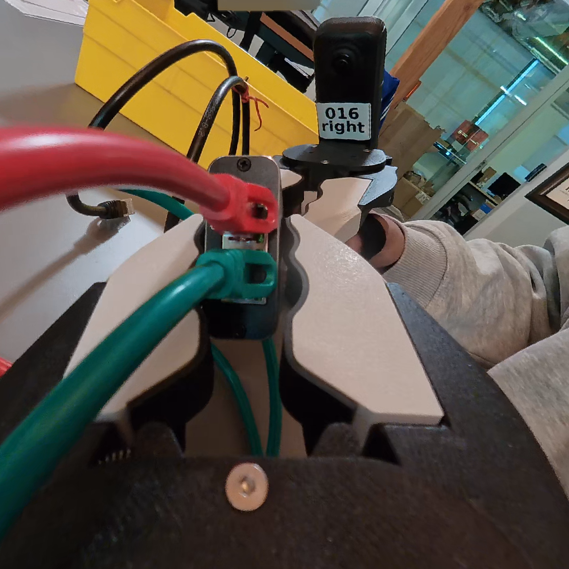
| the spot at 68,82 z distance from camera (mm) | 323 |
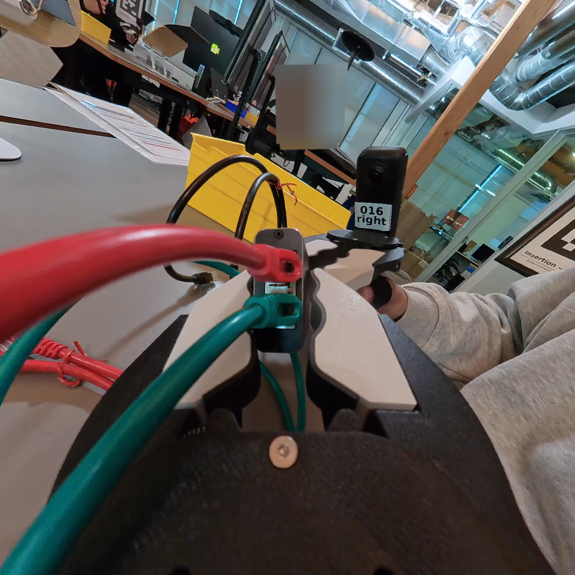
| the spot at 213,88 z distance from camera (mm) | 3206 |
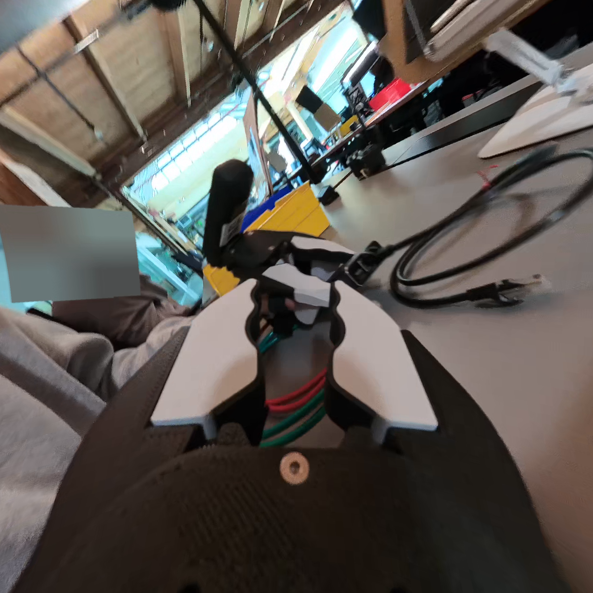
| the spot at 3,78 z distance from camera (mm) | 2629 |
